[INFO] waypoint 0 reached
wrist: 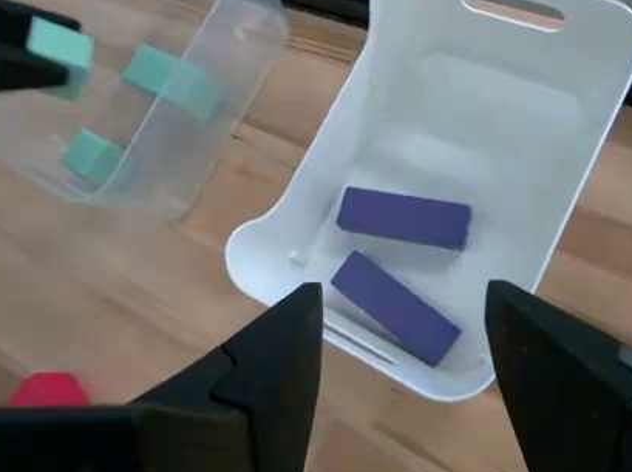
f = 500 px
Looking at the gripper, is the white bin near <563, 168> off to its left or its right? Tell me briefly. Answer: That's right.
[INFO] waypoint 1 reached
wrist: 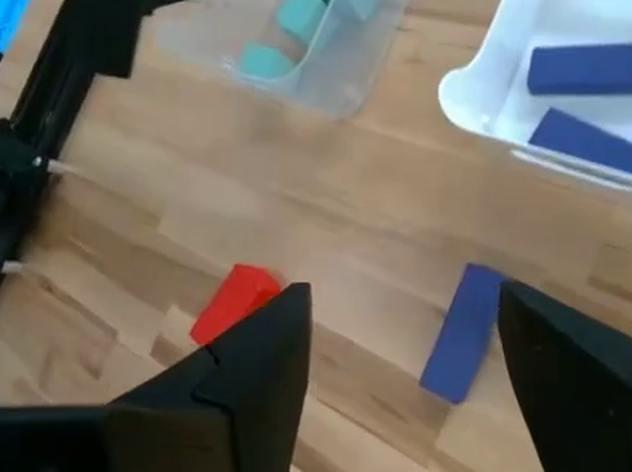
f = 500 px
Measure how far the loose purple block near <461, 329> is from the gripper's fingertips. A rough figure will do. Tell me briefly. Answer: The loose purple block near <461, 329> is 180 mm away.
